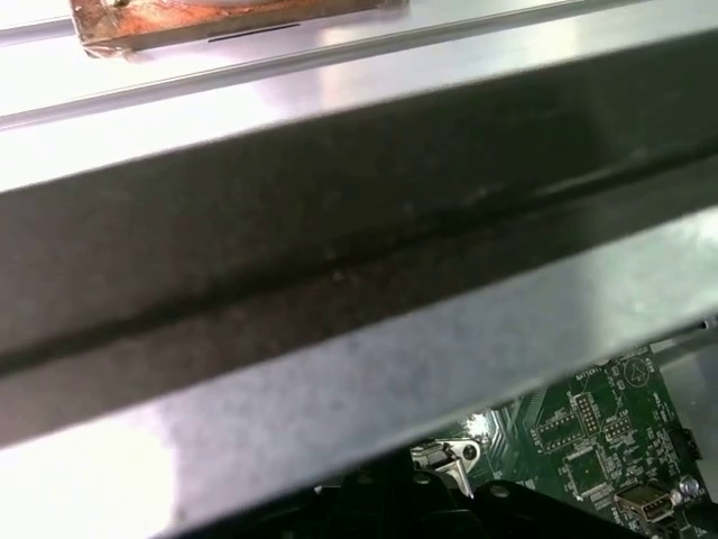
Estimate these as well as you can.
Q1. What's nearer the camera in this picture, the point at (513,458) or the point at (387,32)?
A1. point at (513,458)

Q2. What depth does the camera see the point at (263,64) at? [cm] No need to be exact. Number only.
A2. 21

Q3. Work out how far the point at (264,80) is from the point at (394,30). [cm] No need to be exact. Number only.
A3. 7

